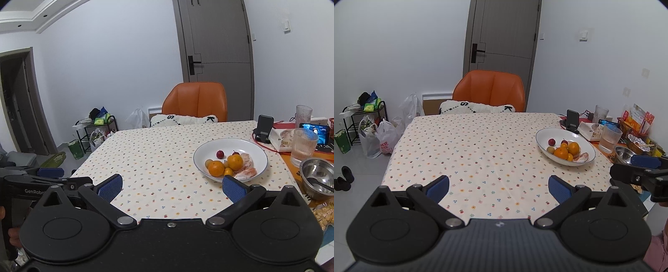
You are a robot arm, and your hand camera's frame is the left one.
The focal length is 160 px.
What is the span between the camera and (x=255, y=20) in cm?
113.8

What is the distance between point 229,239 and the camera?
0.04 meters

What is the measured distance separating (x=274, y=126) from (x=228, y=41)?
140.7 centimetres

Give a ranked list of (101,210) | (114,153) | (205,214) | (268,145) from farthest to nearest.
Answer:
1. (114,153)
2. (268,145)
3. (205,214)
4. (101,210)

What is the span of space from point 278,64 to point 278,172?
115.1 centimetres

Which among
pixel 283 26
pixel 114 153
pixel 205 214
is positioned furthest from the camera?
pixel 283 26

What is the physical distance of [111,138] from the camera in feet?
2.31

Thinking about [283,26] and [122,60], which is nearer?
[283,26]

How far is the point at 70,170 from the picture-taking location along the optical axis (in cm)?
178.9

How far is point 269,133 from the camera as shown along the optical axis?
1.622 ft

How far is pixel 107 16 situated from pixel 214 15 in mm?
1361

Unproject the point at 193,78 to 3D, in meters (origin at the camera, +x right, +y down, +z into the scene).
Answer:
(0.258, -0.713, 1.745)

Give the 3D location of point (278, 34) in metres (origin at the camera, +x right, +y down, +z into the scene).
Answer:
(0.873, -0.846, 0.837)

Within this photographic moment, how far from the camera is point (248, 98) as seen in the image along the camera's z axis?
175.4 cm

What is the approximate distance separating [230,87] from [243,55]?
0.44 m

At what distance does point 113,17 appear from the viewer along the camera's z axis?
4.825 feet

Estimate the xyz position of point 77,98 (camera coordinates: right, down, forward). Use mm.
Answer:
(-1435, -600, 2007)

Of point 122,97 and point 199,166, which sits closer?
point 199,166

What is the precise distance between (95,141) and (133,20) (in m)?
1.60

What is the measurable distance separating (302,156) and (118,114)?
2.09 meters

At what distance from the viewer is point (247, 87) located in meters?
1.69

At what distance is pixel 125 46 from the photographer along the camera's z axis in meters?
1.65
